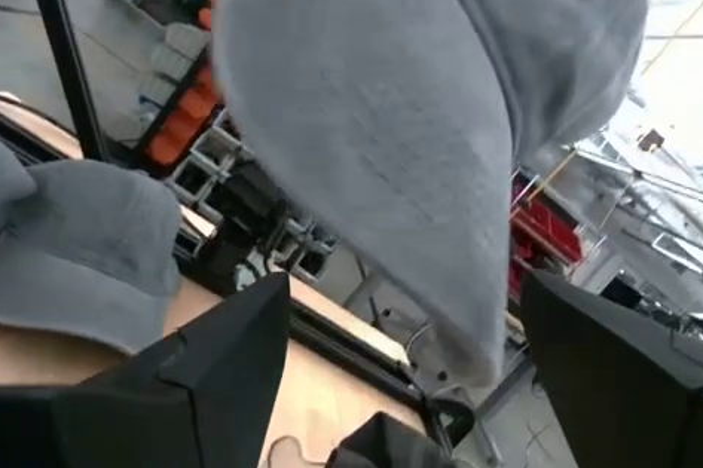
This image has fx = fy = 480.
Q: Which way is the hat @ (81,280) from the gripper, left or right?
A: Left.
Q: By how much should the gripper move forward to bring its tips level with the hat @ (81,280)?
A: Approx. 25.5 cm.
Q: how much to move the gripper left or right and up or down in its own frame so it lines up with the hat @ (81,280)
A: Left by 24.3 cm, then down by 14.2 cm.
